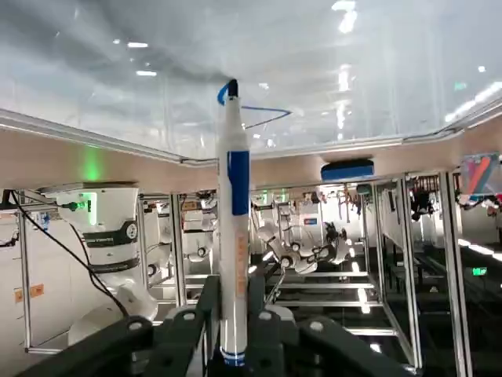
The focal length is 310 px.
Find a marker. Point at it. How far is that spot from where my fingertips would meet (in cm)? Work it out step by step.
Where the fingertips would meet: at (236, 291), depth ≈ 15.6 cm
Marker: at (232, 143), depth ≈ 12.3 cm
Forward = object depth - fingertip depth = 12.3 - 15.6 = -3.3 cm
Right of the fingertips ≈ 0.0 cm
Down from the fingertips ≈ -7.1 cm
Straight-line distance = sqrt(forward^2 + right^2 + down^2) = sqrt((-3.3)^2 + 0.0^2 + (-7.1)^2) = 7.8 cm
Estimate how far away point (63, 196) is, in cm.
70.9
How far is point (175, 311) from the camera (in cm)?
11.5
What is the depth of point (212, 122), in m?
0.213
